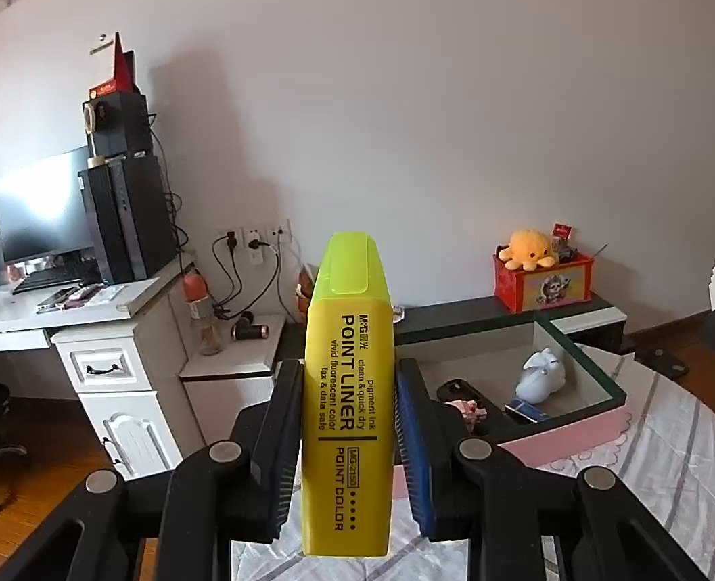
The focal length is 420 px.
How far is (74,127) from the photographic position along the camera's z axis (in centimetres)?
125.1

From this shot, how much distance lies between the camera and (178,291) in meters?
1.22

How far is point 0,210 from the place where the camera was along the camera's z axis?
117.9cm

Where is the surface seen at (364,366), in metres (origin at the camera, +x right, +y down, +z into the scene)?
(0.002, 0.020, 0.110)

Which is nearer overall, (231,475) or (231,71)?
(231,475)

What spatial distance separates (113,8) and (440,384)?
168.2cm

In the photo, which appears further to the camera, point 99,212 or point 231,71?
point 231,71

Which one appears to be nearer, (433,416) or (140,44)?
(433,416)

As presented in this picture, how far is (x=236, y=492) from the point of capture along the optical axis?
0.230 ft

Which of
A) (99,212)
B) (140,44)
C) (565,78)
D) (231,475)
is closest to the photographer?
(231,475)

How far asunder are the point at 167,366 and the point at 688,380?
1976 mm

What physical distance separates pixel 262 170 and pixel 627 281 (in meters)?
1.57

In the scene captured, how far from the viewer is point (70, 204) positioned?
3.935 feet

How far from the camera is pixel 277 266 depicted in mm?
1448

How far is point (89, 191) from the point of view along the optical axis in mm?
1003

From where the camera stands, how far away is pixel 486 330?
22.13 inches

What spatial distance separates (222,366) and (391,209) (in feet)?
2.51

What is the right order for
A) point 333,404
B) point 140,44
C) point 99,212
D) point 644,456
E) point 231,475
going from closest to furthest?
1. point 231,475
2. point 333,404
3. point 644,456
4. point 99,212
5. point 140,44

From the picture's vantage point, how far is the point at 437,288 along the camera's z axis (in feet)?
4.98

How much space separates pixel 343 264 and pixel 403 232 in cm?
133.8

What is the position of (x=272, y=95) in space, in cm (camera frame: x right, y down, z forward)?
(-28.6, -65.6, 127.5)

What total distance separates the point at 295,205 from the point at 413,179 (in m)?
0.41

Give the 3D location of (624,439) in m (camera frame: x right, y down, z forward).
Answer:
(0.283, 0.163, 0.356)
